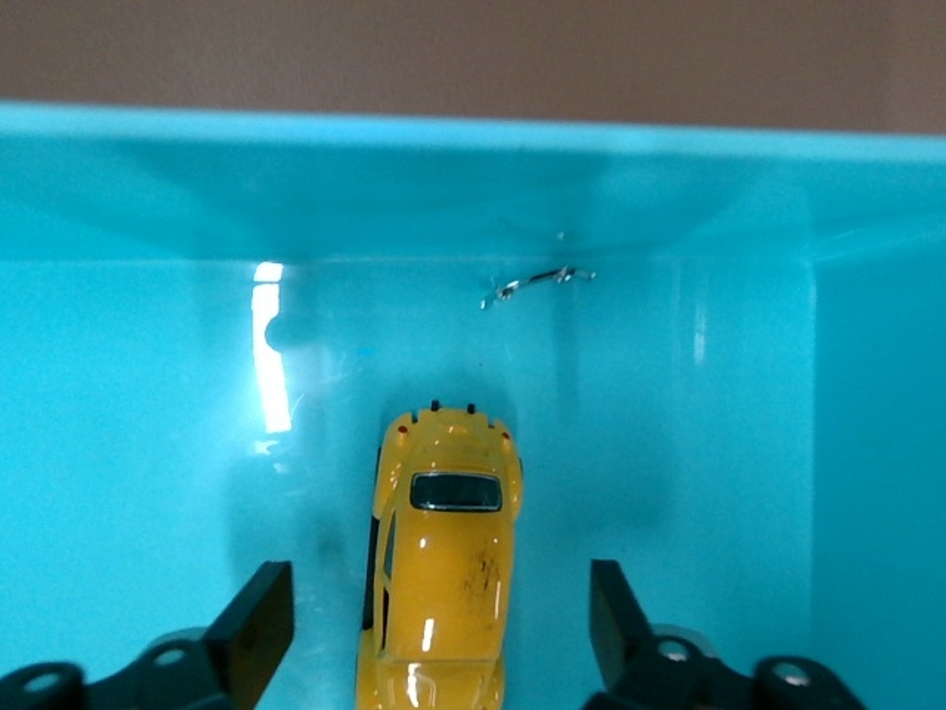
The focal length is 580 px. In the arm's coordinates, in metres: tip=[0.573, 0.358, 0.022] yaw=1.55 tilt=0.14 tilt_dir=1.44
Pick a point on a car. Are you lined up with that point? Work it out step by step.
Car: at (441, 549)
Where the gripper would land: (441, 578)
Error right in the picture ≈ -0.001 m
Error up in the picture ≈ 0.013 m
Picture right, in the arm's axes = (cos(yaw), sin(yaw)) = (cos(1.55), sin(1.55)) = (0.021, 1.000)
Picture up, in the arm's axes = (-sin(yaw), cos(yaw)) = (-1.000, 0.021)
Move = error right · picture right + error up · picture up = -0.001 · (0.021, 1.000) + 0.013 · (-1.000, 0.021) = (-0.013, -0.001) m
New position = tip + move = (0.573, 0.358) + (-0.013, -0.001) = (0.560, 0.357) m
Length of the move = √((-0.013)² + (-0.001)²) = 0.013 m
Lined up (within 0.02 m)? 0.013 < 0.02, so yes
